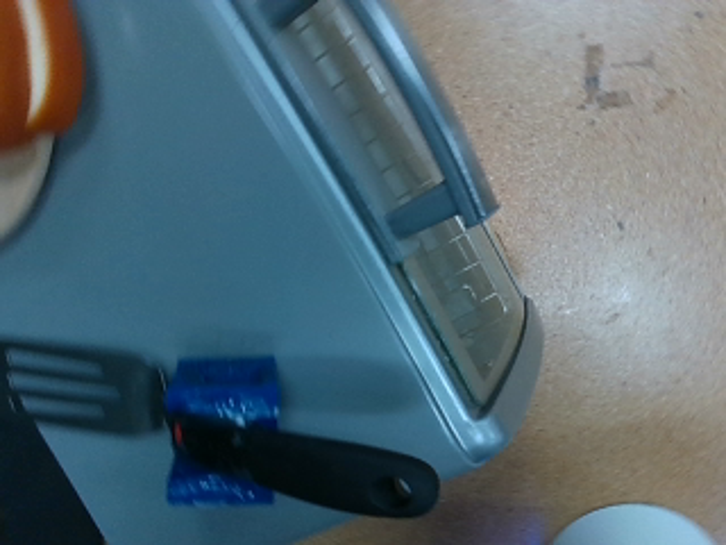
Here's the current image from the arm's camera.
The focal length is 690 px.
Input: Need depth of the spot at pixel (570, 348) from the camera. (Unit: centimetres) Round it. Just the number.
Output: 53
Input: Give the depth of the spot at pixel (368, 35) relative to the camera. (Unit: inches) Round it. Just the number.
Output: 10
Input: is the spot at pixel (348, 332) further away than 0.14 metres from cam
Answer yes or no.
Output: Yes
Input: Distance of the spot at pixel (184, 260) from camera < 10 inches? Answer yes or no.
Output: No
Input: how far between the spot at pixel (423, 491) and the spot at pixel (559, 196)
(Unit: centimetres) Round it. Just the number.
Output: 33
